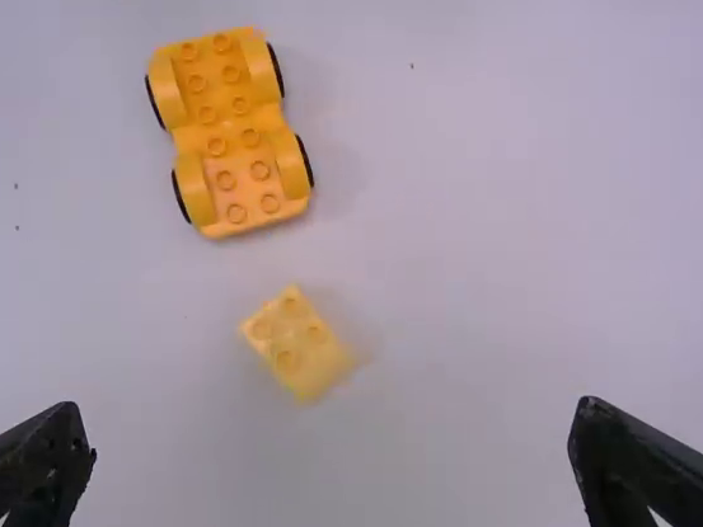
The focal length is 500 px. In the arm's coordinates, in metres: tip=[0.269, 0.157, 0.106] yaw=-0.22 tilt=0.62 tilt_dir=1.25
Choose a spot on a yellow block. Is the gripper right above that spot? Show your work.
Yellow block: at (299, 343)
Spot straight below the gripper: (309, 373)
Offset right in the image ~ -0.004 m
Offset up in the image ~ 0.013 m
Image right, in the arm's axes = (cos(yaw), sin(yaw)) = (cos(-0.22), sin(-0.22)) = (0.976, -0.218)
Image up, in the arm's axes = (-sin(yaw), cos(yaw)) = (0.218, 0.976)
Move = offset right * image right + offset up * image up = -0.004 * (0.976, -0.218) + 0.013 * (0.218, 0.976) = (-0.001, 0.014) m
New position = tip + move = (0.269, 0.157) + (-0.001, 0.014) = (0.268, 0.171) m
Distance to move = sqrt((-0.001)**2 + 0.014**2) = 0.014 m
Lined up (within 0.02 m)? 0.014 < 0.02, so yes
